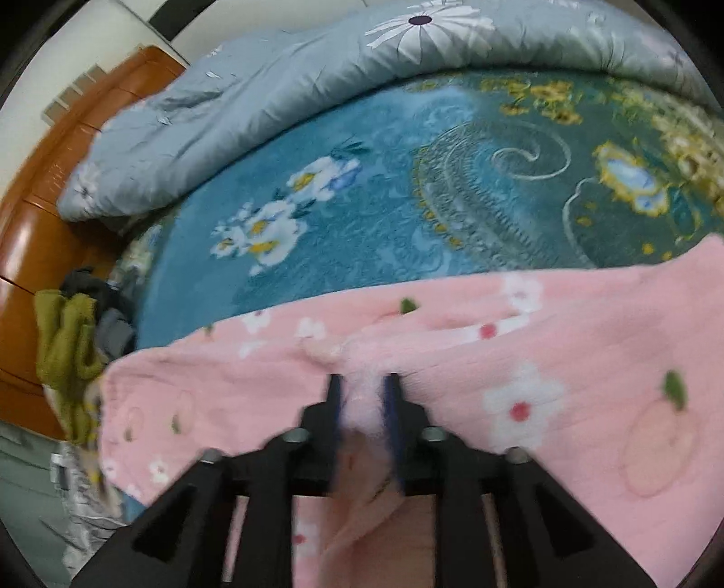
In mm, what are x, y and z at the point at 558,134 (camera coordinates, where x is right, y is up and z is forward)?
(185, 166, 170)

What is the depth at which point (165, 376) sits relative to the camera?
0.23 metres

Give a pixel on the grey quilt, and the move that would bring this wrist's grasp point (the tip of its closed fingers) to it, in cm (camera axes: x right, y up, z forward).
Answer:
(280, 82), offset (-14.5, 44.7, 22.4)

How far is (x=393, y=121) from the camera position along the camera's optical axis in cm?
26.6

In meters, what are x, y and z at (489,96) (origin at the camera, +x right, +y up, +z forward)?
(0.147, 0.247, 0.220)

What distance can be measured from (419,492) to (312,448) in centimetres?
3.6

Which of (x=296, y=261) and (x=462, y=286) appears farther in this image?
(x=296, y=261)

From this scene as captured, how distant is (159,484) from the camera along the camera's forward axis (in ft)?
0.64

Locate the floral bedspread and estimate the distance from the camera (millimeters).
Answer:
[385,190], 232 millimeters

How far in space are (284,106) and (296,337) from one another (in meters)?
0.38

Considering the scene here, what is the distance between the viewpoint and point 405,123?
25.6 cm

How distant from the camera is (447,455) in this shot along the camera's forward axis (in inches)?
2.71

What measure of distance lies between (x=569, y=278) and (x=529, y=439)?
9.1 cm

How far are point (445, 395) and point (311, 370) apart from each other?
85 mm

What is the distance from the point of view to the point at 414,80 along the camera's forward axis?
0.28m

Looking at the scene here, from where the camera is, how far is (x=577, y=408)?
0.300 feet

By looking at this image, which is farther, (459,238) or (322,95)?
(322,95)

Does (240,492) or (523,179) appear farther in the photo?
(523,179)

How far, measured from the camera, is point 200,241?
1.224 feet
